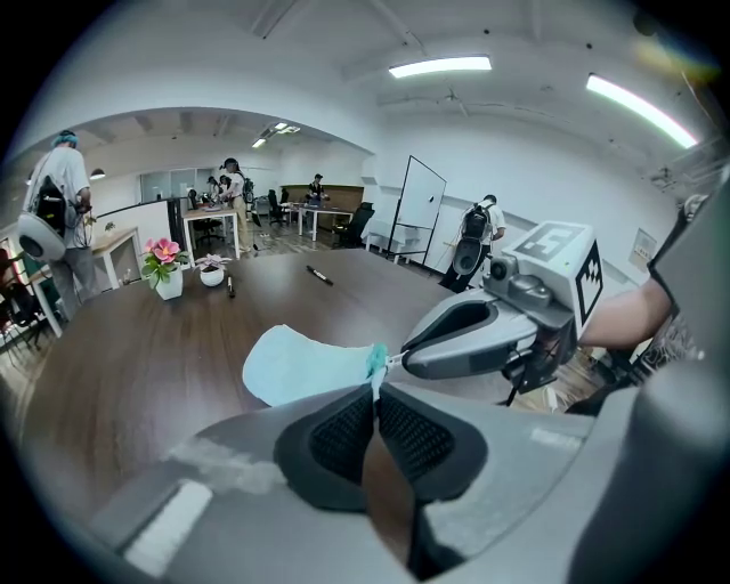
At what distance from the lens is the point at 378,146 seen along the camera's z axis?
2683 millimetres

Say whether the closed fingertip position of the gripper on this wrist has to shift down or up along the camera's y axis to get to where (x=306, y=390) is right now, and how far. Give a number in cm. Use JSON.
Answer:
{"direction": "down", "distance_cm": 6.2}

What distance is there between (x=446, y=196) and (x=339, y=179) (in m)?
2.53

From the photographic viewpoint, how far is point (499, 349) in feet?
0.34

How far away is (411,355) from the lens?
0.13 m

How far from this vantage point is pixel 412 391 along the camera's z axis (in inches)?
3.65

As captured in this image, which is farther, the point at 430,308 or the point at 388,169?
the point at 388,169

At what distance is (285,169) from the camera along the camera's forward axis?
426.5cm

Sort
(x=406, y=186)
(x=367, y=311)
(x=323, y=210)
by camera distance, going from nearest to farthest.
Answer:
(x=367, y=311)
(x=406, y=186)
(x=323, y=210)

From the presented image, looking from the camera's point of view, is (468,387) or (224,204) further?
(224,204)

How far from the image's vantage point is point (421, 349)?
0.425 feet

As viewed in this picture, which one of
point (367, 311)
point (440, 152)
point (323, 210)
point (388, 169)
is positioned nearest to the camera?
point (367, 311)

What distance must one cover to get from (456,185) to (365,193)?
181.9cm

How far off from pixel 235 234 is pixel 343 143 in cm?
237.5

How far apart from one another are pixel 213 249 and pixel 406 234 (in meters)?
3.34

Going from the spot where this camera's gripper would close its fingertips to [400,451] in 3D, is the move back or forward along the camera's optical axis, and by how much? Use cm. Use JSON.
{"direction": "back", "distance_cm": 3.0}

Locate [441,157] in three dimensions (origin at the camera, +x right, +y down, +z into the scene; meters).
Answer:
(1.137, -2.239, 2.183)

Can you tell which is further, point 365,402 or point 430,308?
point 430,308

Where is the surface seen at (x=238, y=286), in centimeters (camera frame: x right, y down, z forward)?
(-34.0, -2.9, 38.2)

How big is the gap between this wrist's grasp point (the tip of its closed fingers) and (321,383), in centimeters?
12.9

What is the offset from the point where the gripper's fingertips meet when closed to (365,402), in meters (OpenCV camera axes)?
(-0.011, 0.008, -0.017)

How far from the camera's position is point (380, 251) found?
328.2 centimetres

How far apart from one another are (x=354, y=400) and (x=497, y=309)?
0.14 m

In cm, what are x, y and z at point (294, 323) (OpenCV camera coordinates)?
(-14.7, 5.0, 31.7)

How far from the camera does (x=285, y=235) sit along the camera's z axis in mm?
3641

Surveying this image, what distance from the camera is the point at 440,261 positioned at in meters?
2.75

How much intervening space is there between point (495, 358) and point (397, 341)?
229 mm
